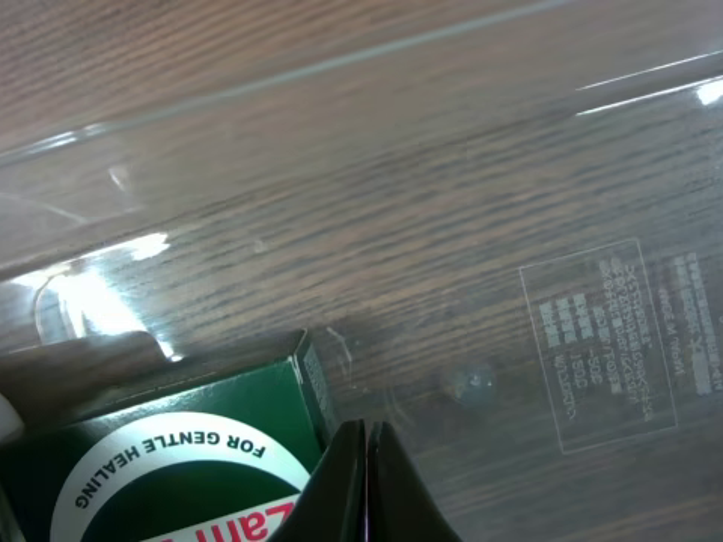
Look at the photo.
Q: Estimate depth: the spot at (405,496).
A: Maybe 6.4 centimeters.
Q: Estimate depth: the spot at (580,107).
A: Maybe 11.5 centimeters.
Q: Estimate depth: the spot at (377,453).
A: Maybe 7.7 centimeters.
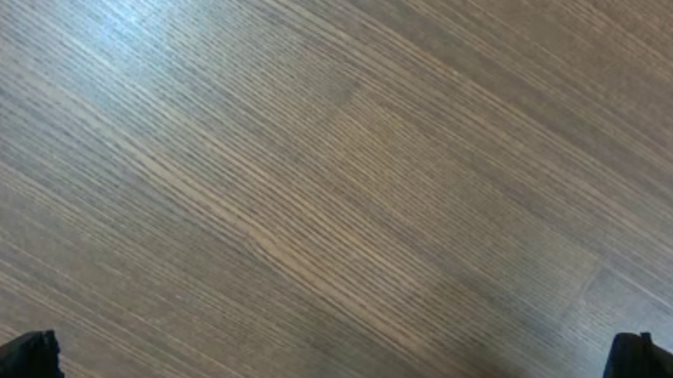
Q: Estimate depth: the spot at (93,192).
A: Maybe 28.0 centimeters.
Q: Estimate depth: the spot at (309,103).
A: Maybe 28.6 centimeters.
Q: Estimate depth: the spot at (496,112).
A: Maybe 29.4 centimeters.
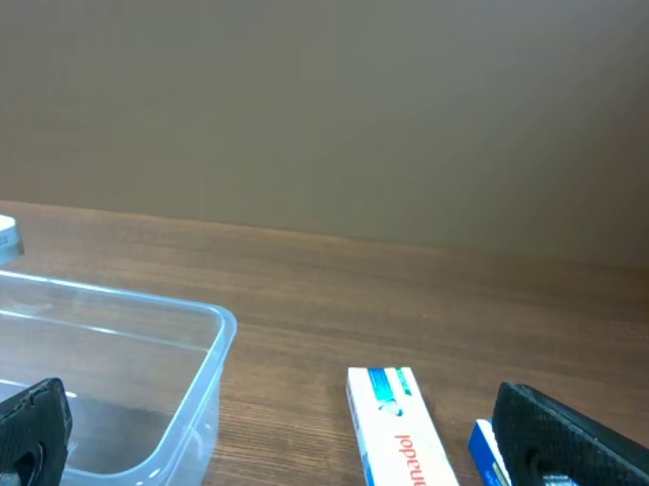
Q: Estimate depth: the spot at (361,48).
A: Maybe 52.8 centimeters.
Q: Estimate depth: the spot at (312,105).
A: Maybe 56.2 centimeters.
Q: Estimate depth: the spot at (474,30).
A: Maybe 51.4 centimeters.
